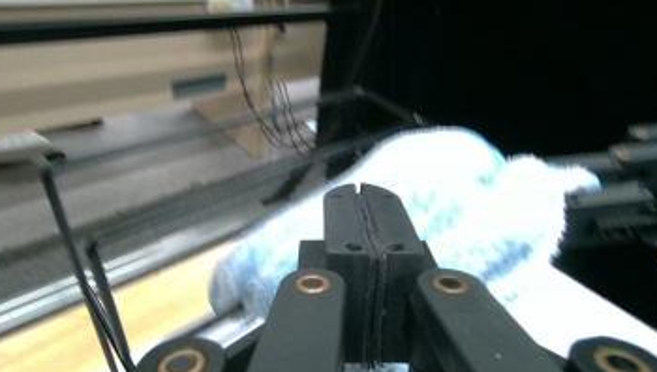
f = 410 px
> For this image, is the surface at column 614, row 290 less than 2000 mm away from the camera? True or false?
true
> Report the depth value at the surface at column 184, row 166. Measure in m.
Roughly 1.67 m.
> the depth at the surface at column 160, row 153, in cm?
I'd estimate 171 cm.
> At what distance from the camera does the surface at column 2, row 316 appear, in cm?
102 cm.
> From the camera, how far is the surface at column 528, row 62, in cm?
117 cm or so.
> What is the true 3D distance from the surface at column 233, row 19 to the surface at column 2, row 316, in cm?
Roughly 98 cm in a straight line.
